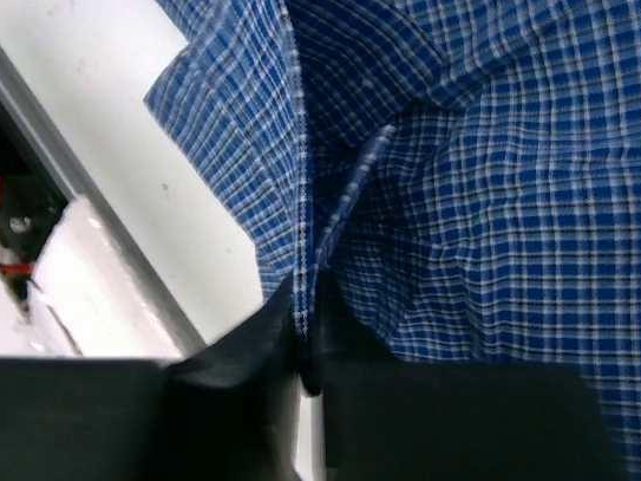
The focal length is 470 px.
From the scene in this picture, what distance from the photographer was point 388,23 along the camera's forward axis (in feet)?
0.498

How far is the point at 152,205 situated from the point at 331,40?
0.520 ft

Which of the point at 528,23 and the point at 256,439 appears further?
the point at 528,23

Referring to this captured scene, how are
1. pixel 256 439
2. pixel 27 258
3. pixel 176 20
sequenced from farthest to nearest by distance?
1. pixel 27 258
2. pixel 176 20
3. pixel 256 439

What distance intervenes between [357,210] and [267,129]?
0.157 feet

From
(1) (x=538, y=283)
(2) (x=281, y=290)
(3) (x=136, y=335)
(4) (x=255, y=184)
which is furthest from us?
(3) (x=136, y=335)

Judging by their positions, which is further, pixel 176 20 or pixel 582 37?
pixel 176 20

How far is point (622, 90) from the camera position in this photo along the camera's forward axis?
13.2cm

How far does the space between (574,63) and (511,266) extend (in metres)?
0.066

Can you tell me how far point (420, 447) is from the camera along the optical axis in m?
0.030

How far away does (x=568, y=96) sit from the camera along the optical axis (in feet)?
0.465

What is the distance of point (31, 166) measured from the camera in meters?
0.320

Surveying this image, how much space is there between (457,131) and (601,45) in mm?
49

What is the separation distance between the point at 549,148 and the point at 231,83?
0.354 feet

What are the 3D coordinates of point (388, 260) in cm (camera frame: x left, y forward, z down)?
(-2.7, 18.0, 0.8)

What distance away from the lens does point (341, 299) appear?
11.6 cm

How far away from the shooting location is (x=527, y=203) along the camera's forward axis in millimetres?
147

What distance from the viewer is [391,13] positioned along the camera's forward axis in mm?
150

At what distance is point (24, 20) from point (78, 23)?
0.063m

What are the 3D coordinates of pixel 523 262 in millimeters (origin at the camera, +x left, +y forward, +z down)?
(-66, 149, 7)

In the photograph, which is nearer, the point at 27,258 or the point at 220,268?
the point at 220,268

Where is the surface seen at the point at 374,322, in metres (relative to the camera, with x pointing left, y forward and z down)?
(-0.021, 0.181, 0.031)

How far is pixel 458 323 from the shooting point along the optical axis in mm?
169
